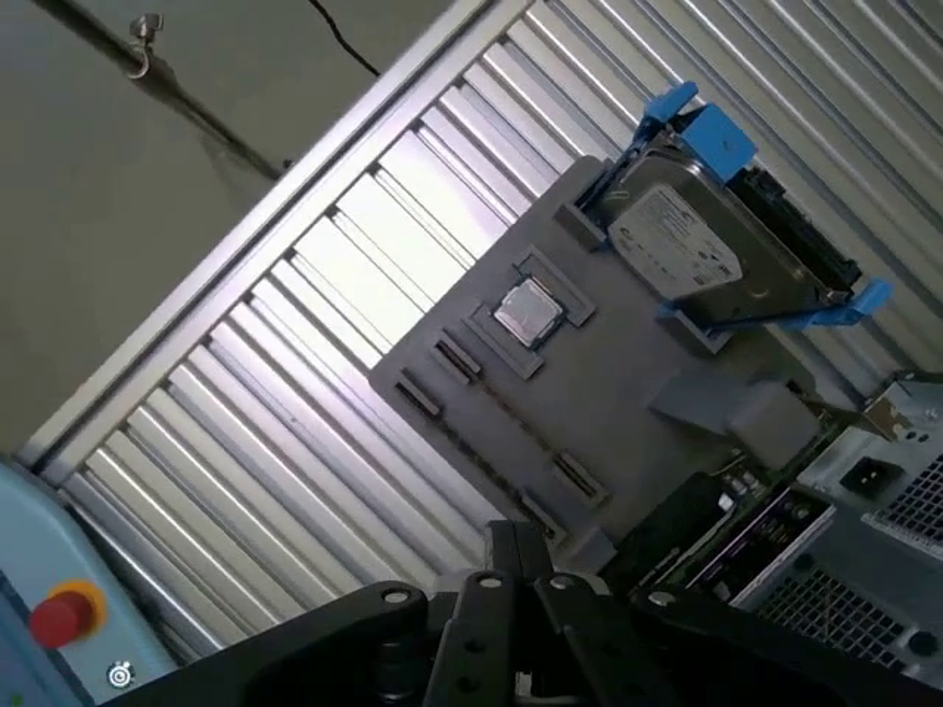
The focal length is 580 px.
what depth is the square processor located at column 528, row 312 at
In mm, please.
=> It's roughly 361mm from the lens.
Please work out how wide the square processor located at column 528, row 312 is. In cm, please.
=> Around 3.5cm, I'd say.
